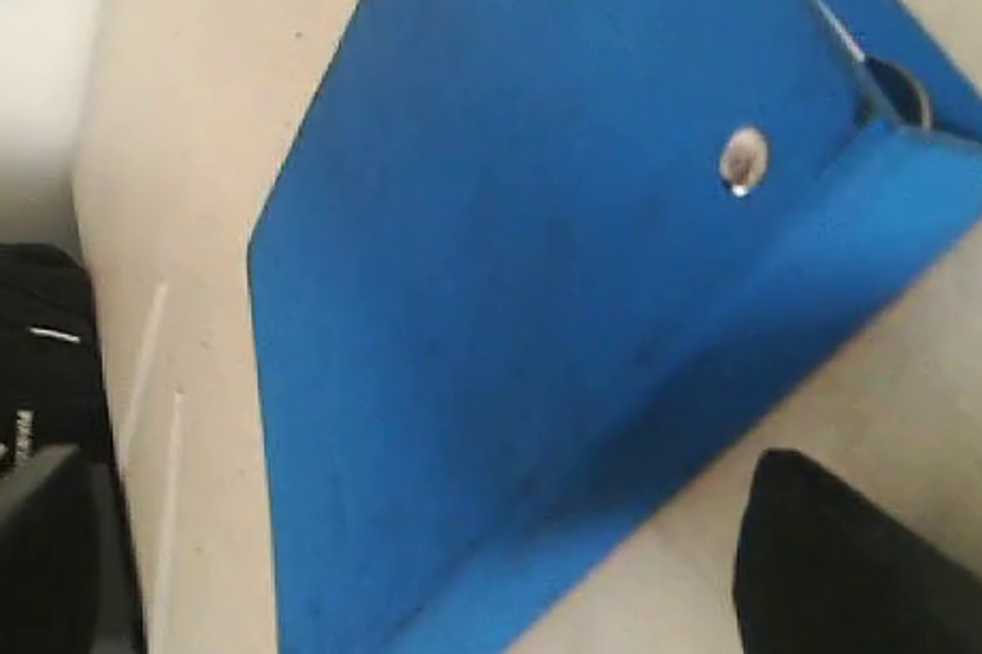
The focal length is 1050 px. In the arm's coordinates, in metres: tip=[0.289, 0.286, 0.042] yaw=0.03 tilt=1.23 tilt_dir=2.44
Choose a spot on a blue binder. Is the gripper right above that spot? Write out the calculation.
Blue binder: pixel (518, 297)
Spot straight below the gripper: (757, 542)
Gap right in the image ≈ -0.017 m
Gap up in the image ≈ 0.035 m
Image right, in the arm's axes = (cos(yaw), sin(yaw)) = (cos(0.03), sin(0.03)) = (1.000, 0.030)
Image up, in the arm's axes = (-sin(yaw), cos(yaw)) = (-0.030, 1.000)
Move = gap right · image right + gap up · image up = -0.017 · (1.000, 0.030) + 0.035 · (-0.030, 1.000) = (-0.018, 0.034) m
Goal = tip + move = (0.289, 0.286) + (-0.018, 0.034) = (0.271, 0.320) m
Length of the move = √((-0.018)² + 0.034²) = 0.038 m
Lined up (within 0.02 m)? 0.038 ≥ 0.02, so no
